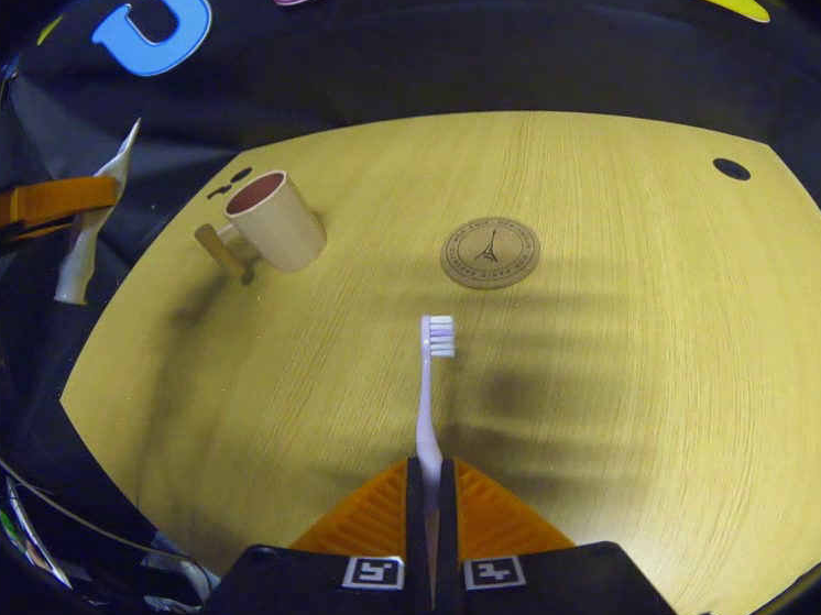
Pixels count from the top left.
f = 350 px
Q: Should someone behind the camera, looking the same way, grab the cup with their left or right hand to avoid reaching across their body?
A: left
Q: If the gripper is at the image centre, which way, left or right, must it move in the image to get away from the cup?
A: right
